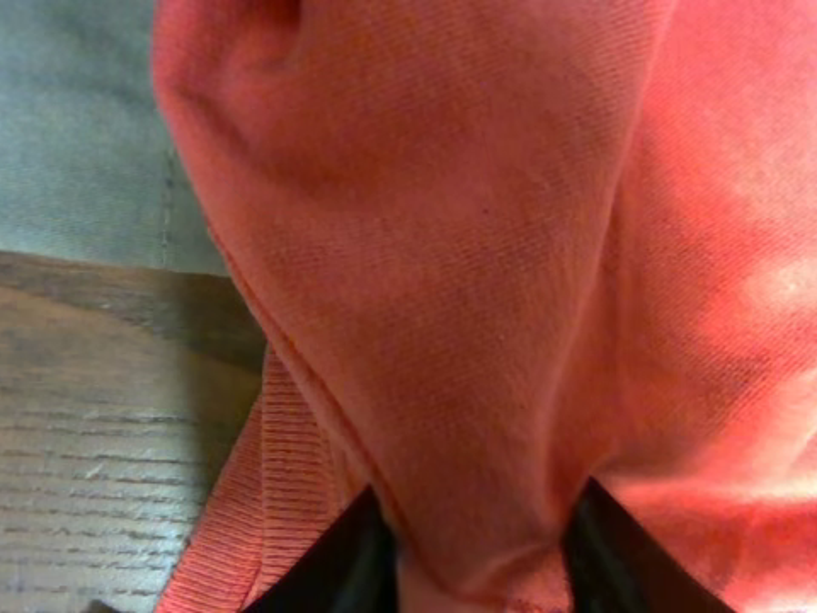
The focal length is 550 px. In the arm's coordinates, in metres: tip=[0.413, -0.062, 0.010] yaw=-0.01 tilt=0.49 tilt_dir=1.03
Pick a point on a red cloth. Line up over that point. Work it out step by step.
Red cloth: pixel (727, 278)
Spot straight below the gripper: (477, 503)
Gap right in the picture ≈ 0.050 m
Gap up in the picture ≈ 0.039 m
Picture right, in the arm's axes = (cos(yaw), sin(yaw)) = (cos(-0.01), sin(-0.01)) = (1.000, -0.010)
Picture up, in the arm's axes = (-sin(yaw), cos(yaw)) = (0.010, 1.000)
Move = gap right × picture right + gap up × picture up = 0.050 × (1.000, -0.010) + 0.039 × (0.010, 1.000) = (0.050, 0.038) m
Goal = tip + move = (0.413, -0.062) + (0.050, 0.038) = (0.463, -0.024) m
Length of the move = √(0.050² + 0.038²) = 0.063 m
Lined up before moving (within 0.02 m)? 0.063 ≥ 0.02, so no
